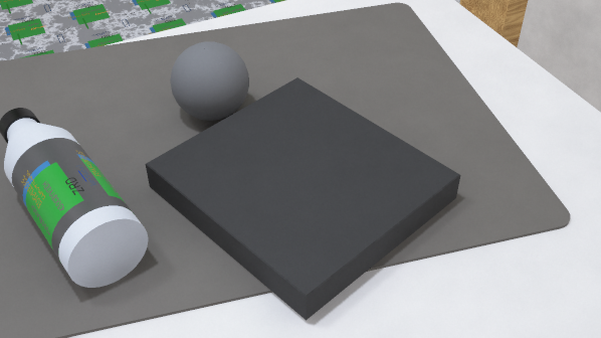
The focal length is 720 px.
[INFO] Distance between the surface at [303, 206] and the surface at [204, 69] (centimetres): 14.8
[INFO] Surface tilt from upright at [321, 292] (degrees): 1
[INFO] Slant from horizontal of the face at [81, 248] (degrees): 90
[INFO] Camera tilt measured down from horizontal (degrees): 43
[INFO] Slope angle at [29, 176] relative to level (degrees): 43
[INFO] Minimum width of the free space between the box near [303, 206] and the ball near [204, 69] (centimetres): 0.7
